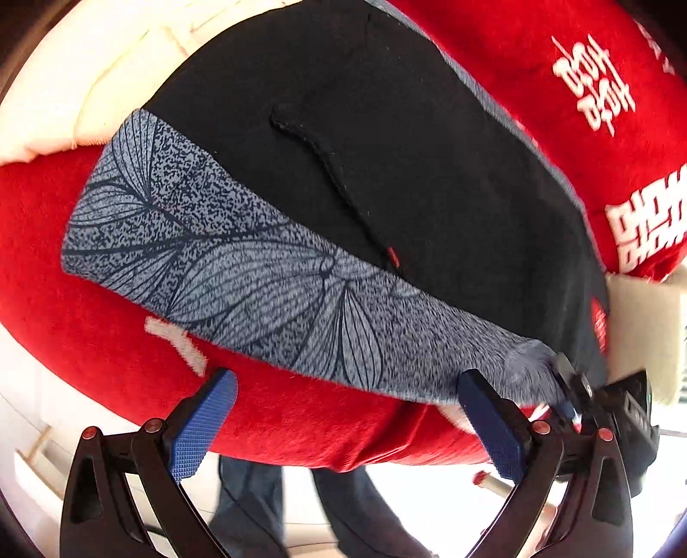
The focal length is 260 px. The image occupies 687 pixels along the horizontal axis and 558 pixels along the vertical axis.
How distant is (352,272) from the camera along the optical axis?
0.119 meters

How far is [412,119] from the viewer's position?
13.6cm

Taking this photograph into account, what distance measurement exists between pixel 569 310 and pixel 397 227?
221 millimetres

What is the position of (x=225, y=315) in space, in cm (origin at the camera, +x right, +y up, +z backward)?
(-4.7, -1.0, -9.7)

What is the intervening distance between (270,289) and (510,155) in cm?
27.0

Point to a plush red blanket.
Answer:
(537, 78)

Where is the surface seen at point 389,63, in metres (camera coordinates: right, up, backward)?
(0.031, 0.159, -0.135)

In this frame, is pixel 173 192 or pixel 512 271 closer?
pixel 173 192

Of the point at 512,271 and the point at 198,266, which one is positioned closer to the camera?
the point at 198,266

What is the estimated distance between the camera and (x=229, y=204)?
10.0 centimetres

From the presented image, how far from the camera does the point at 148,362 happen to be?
0.093 meters

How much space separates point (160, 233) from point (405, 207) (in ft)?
0.377

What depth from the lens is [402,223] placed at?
127mm

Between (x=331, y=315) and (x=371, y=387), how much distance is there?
3.6 cm

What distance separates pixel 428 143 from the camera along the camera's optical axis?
0.139 metres

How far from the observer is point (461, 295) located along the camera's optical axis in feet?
0.465

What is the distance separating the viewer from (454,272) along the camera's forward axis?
0.458 feet

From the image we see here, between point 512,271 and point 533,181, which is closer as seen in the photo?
point 512,271
